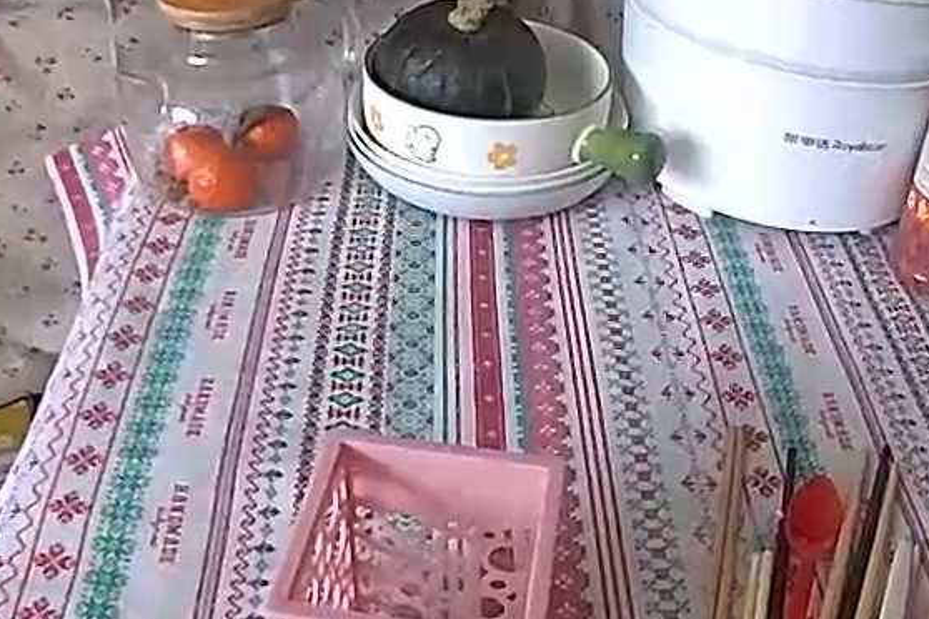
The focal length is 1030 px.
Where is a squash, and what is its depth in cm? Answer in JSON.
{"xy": [465, 55], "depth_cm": 56.8}
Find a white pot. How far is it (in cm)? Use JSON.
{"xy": [788, 34], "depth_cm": 51.6}
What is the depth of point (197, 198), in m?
0.601
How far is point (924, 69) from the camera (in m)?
0.522
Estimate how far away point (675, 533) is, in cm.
43.0
